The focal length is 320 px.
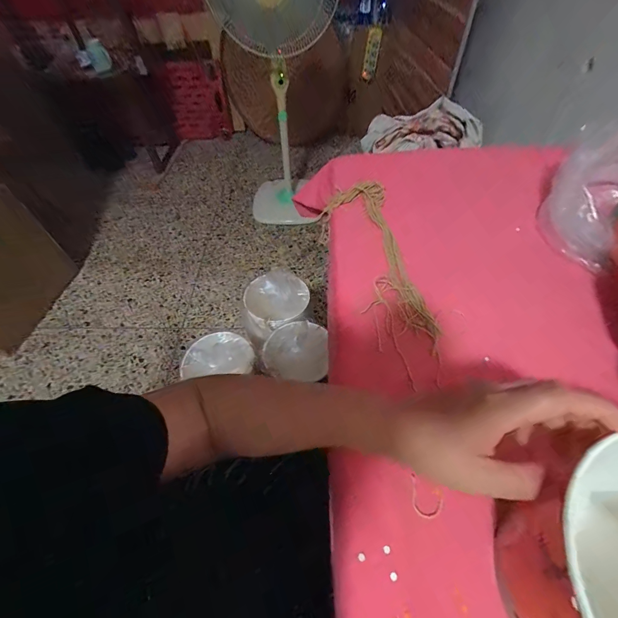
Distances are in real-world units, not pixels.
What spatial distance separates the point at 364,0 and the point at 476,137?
4.514ft

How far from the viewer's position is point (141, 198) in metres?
2.096

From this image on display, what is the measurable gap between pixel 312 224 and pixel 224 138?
102.0cm

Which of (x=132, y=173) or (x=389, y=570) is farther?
(x=132, y=173)

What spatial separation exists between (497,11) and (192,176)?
1.729 m

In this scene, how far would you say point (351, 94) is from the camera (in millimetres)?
2217

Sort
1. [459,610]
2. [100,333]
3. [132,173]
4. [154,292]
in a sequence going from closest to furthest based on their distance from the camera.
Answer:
[459,610] → [100,333] → [154,292] → [132,173]

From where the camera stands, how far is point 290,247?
1.590 meters

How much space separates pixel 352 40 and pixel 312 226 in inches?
49.14

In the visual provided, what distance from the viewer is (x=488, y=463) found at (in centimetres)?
20.1

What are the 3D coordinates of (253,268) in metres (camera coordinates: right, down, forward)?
(-0.268, -0.196, 1.542)

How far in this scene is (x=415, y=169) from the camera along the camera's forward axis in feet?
2.306

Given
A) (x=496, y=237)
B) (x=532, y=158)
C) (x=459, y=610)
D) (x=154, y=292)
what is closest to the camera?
(x=459, y=610)

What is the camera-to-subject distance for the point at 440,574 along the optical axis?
25.3 cm

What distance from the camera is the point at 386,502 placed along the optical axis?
282mm

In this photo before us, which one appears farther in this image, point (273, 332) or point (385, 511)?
point (273, 332)

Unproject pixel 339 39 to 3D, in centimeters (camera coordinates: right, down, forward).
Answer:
(17.9, -160.0, 190.7)

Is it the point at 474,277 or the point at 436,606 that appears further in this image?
the point at 474,277

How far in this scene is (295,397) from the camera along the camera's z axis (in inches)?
12.46

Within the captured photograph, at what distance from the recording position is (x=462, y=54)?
1159mm

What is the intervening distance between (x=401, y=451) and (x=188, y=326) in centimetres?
125.3

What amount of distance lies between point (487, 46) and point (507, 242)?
2.485ft

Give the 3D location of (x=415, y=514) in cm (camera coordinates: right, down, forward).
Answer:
(9.2, 17.7, 27.6)
